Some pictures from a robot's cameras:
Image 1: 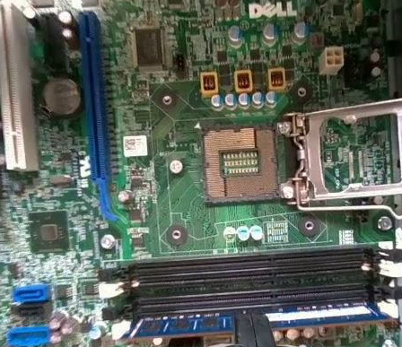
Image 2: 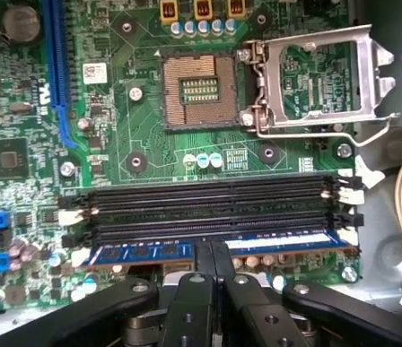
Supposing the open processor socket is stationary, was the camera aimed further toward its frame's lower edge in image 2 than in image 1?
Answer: yes
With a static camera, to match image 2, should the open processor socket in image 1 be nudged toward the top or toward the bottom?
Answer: toward the top
